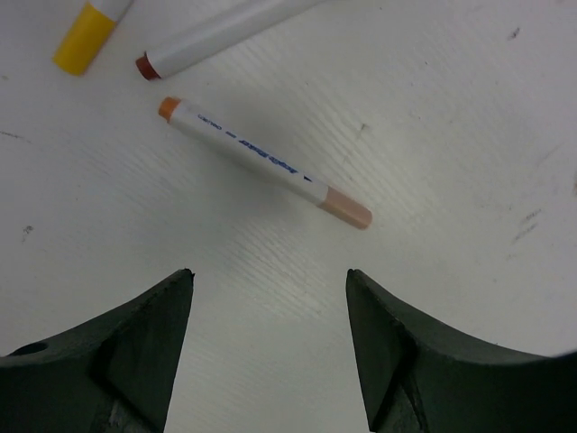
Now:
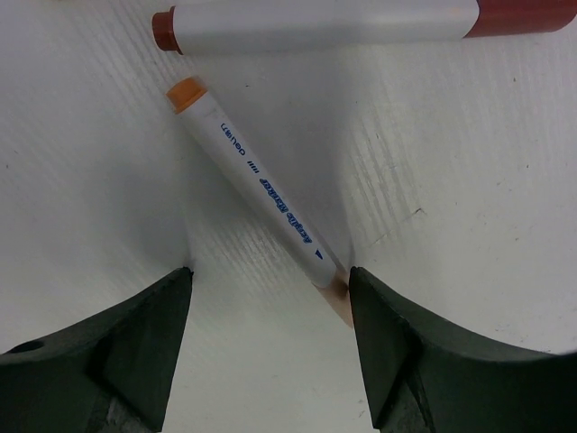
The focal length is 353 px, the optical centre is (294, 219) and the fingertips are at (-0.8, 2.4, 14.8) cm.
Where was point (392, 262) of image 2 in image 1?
[364, 176]
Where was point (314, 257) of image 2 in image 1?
[304, 182]
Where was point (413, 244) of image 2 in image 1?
[373, 154]
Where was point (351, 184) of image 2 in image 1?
[305, 125]
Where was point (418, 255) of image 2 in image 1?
[382, 162]
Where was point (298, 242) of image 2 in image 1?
[287, 176]
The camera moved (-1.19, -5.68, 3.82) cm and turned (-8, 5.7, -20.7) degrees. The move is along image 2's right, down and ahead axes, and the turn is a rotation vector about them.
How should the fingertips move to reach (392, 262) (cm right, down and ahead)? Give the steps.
Match in image 1: (364, 176)
Lens distortion: small
Without the rotation = (364, 176) rotated by (8, -5.7, 20.7) degrees = (349, 149)
Shift in y = 149 - 262 = -113 px
Pixels from centre = 149 - 219 = -70 px
Depth = (focal length * move down - pixels from centre * move ahead) / shift = (353 * (-5.68) - (-70) * 3.82) / (-113) = (-2005.04 - (-267.4)) / (-113) = -1737.64 / (-113) = 15.4 cm
Right of the camera = (x - centre x) * depth / focal length = (392 - 294) * 15.4 / 353 = 4.3 cm
Down from the camera = (y - centre y) * depth / focal length = (262 - 219) * 15.4 / 353 = 1.9 cm
Offset = (right, down, depth) - fingertips = (4.3, 1.9, 15.4) - (-0.8, 2.4, 14.8) = (5.1, -0.5, 0.6) cm
If I closed now, would that point be between the fingertips? no
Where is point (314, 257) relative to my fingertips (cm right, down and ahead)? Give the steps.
Match in image 1: (304, 182)
Lens distortion: small
Without the rotation = (304, 182) rotated by (8, -5.7, 20.7) degrees = (291, 132)
Shift in y = 132 - 257 = -125 px
Pixels from centre = 132 - 219 = -87 px
Depth = (focal length * move down - pixels from centre * move ahead) / shift = (353 * (-5.68) - (-87) * 3.82) / (-125) = (-2005.04 - (-332.34)) / (-125) = -1672.7 / (-125) = 13.4 cm
Right of the camera = (x - centre x) * depth / focal length = (314 - 294) * 13.4 / 353 = 0.8 cm
Down from the camera = (y - centre y) * depth / focal length = (257 - 219) * 13.4 / 353 = 1.4 cm
Offset = (right, down, depth) - fingertips = (0.8, 1.4, 13.4) - (-0.8, 2.4, 14.8) = (1.6, -1.0, -1.4) cm
If I closed now, would that point be between the fingertips? maybe
